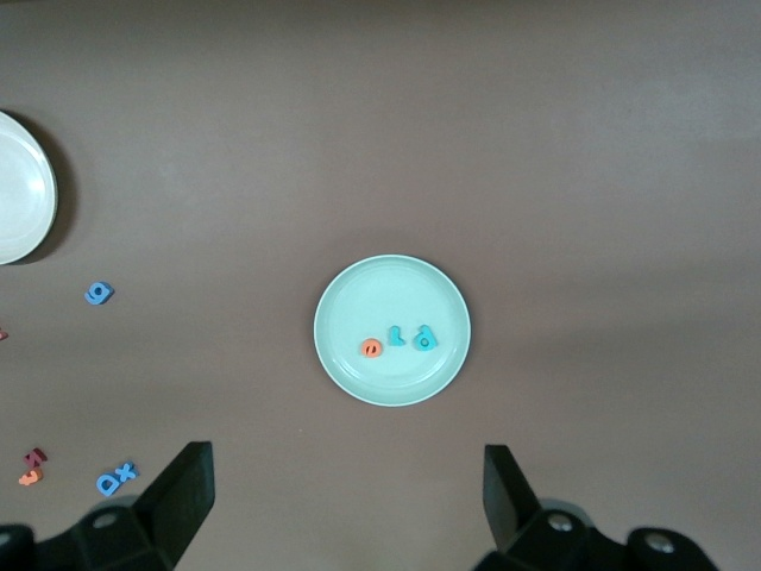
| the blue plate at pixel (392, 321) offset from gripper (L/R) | 2.7cm to the right |
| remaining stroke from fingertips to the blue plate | 43.8cm |
